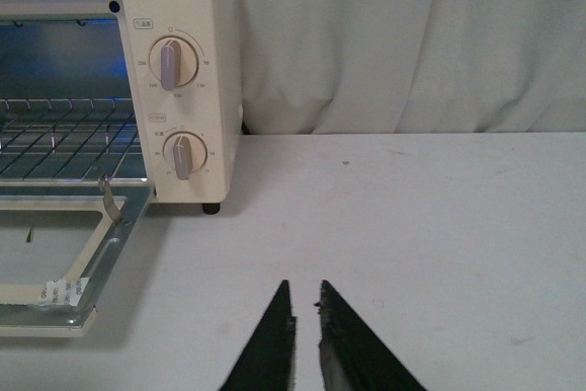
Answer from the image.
TCP to the oven at (216, 73) along tool axis	0.234 m.
lateral correction for the oven at (216, 73)	Left.
